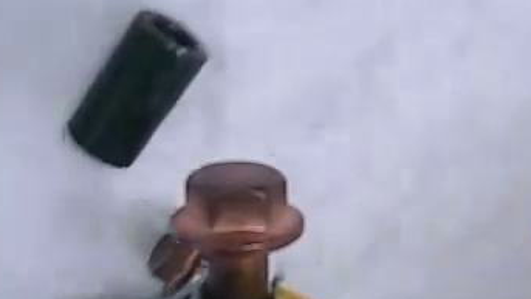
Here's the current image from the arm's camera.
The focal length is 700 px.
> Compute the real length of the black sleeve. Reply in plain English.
The real-world length of the black sleeve comes to approximately 3.6 cm.
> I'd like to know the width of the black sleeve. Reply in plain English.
From the image, the width of the black sleeve is estimated at 1.8 cm.
